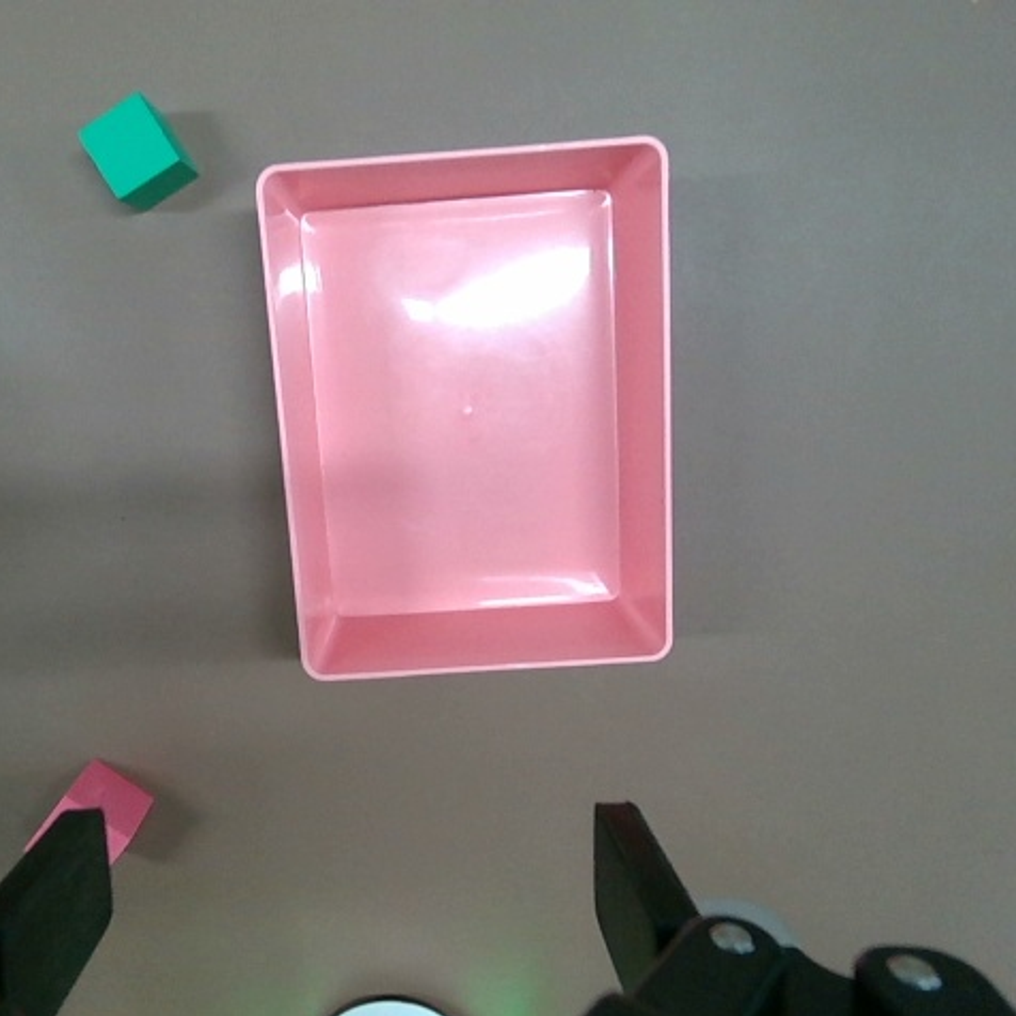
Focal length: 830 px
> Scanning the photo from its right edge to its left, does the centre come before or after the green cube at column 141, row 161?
Before
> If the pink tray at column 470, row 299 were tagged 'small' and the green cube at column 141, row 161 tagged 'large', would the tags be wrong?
Yes
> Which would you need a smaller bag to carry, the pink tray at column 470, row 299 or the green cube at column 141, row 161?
The green cube
